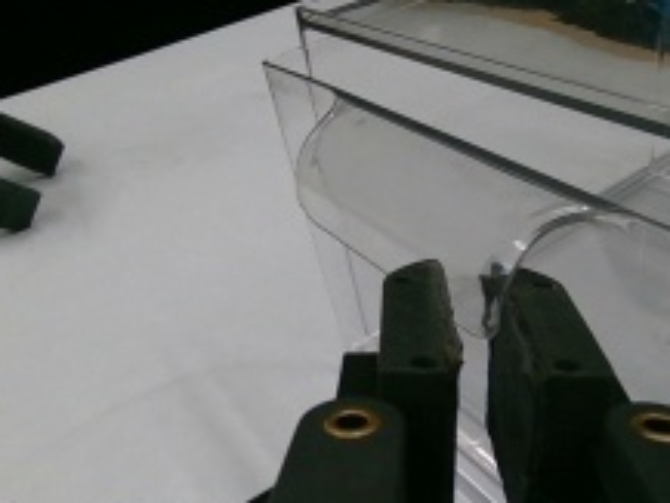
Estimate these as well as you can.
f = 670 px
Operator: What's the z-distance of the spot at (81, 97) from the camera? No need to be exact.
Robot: 53 centimeters
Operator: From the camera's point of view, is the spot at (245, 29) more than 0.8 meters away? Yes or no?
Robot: no
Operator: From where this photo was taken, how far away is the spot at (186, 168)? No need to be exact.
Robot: 39 centimeters
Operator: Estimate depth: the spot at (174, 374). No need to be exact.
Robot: 25 centimeters
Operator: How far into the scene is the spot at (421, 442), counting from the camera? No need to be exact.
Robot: 8 centimeters
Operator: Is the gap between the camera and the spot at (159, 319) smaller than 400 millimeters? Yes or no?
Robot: yes
